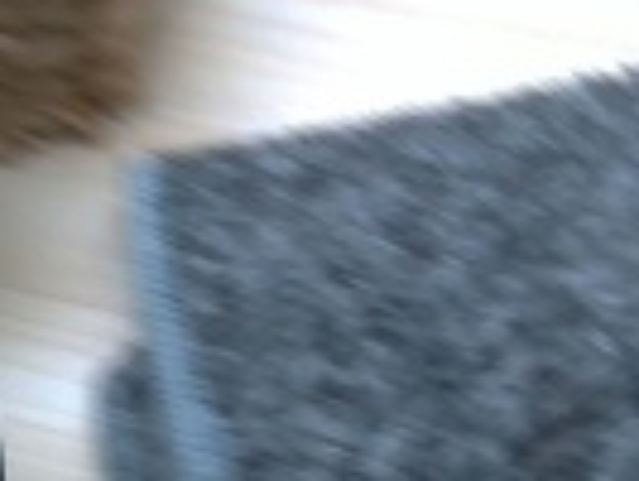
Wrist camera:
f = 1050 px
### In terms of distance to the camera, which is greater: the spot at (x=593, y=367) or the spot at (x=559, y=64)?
spot at (x=559, y=64)

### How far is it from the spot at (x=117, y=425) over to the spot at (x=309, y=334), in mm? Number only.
33

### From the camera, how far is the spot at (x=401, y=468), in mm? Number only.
142

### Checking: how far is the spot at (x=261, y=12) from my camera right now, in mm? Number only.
202

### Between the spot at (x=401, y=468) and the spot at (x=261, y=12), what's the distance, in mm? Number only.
97

